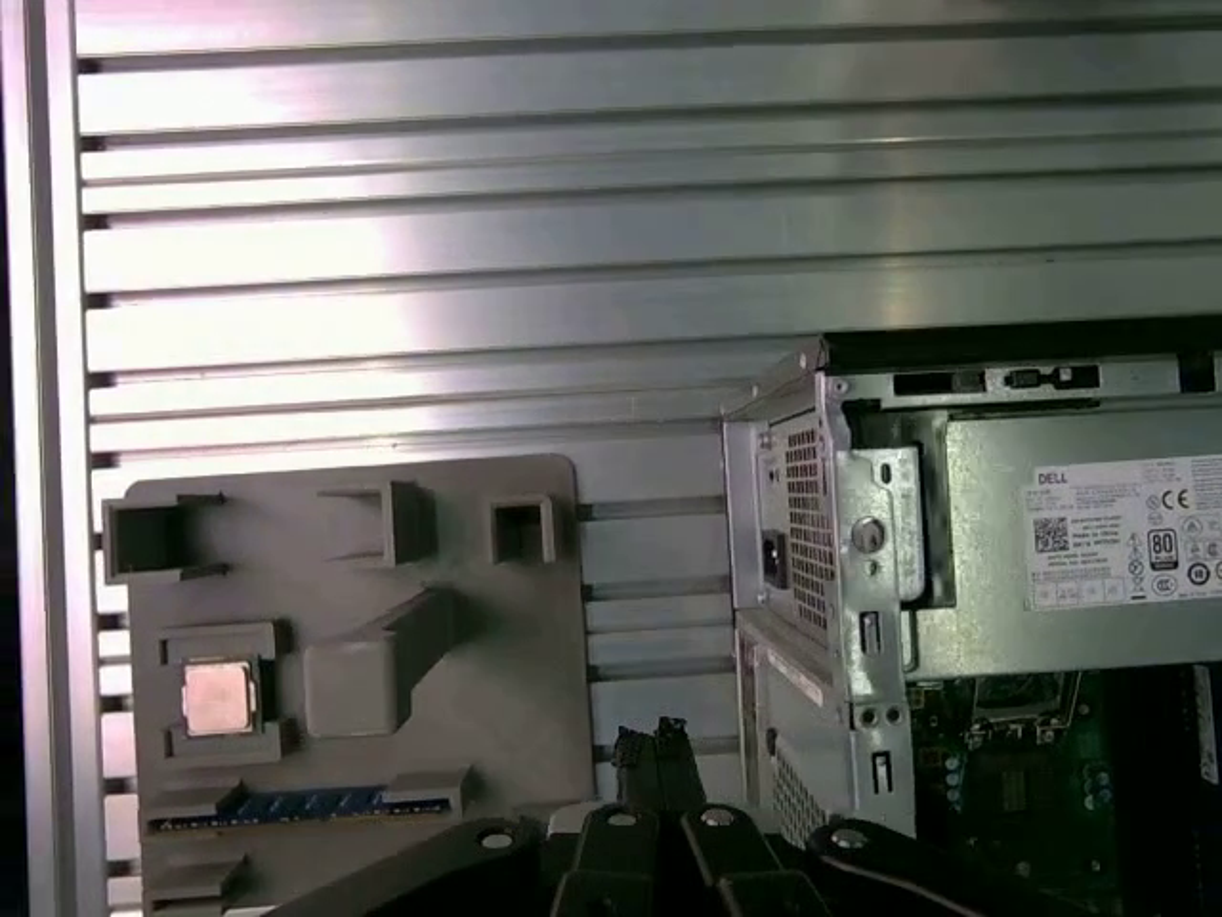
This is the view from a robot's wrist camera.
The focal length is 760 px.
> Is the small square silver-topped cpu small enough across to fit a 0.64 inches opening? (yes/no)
no
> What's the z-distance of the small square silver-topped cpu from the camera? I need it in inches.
13.7 inches
